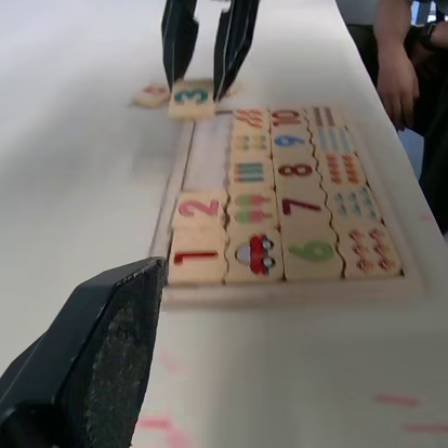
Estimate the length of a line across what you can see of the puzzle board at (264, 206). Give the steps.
Physical size ≈ 13.4 cm
Opposite edges: (161, 210), (388, 202)
Apparent size = sqrt((388 - 161)^2 + (210 - 202)^2) = 227 px
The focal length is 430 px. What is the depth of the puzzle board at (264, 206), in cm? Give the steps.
Depth = focal length * physical size / apparent size = 430 * 13.4 / 227 = 25.4 cm
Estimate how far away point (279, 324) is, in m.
0.189
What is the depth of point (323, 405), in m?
0.161
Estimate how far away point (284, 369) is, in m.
0.172
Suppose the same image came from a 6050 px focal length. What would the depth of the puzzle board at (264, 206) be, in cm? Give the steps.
Depth = focal length * physical size / apparent size = 6050 * 13.4 / 227 = 357.1 cm
